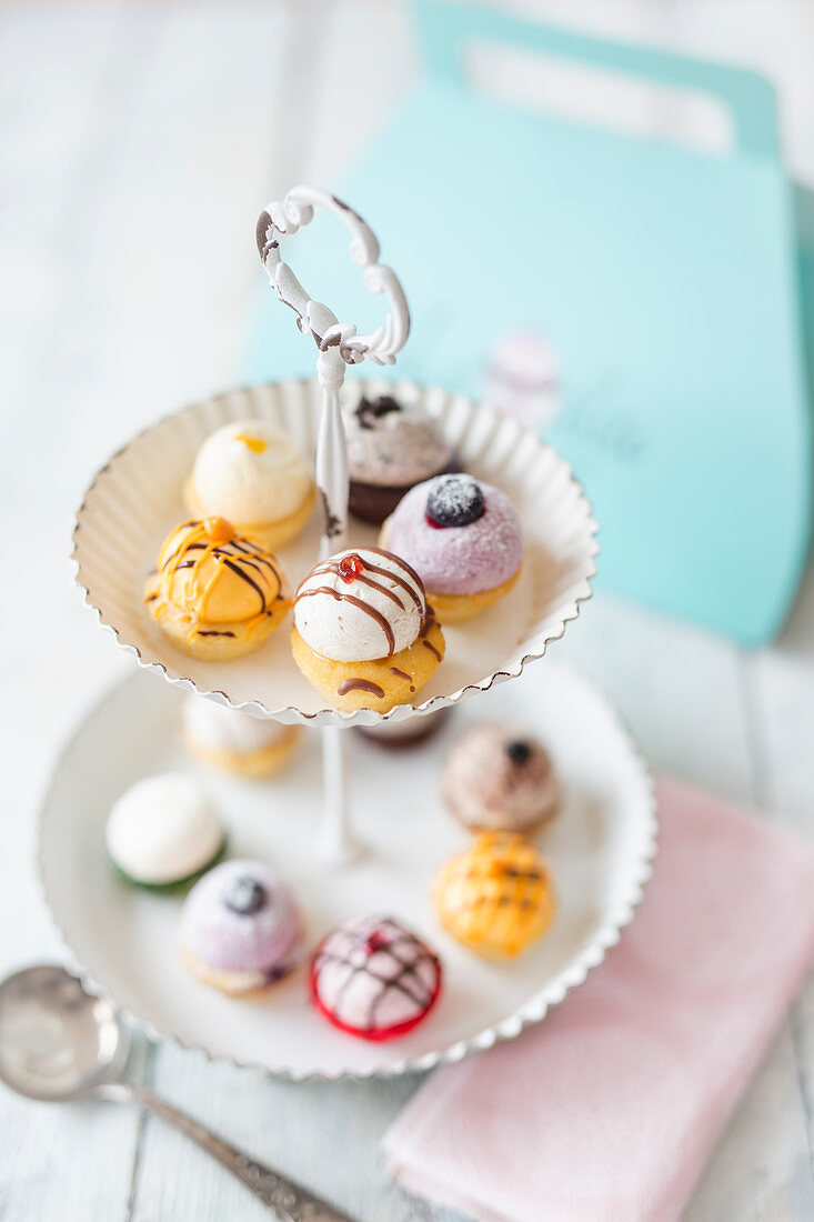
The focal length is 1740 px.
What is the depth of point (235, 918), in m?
0.680
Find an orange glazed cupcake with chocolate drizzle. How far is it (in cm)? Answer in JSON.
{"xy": [215, 590], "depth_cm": 58.8}
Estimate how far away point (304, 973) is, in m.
0.712
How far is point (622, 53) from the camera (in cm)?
92.7
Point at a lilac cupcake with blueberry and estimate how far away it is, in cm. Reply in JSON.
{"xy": [459, 542], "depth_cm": 59.6}
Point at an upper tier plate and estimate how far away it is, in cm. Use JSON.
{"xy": [271, 670], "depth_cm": 60.7}
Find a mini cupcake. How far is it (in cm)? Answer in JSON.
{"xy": [364, 631], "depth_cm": 56.3}
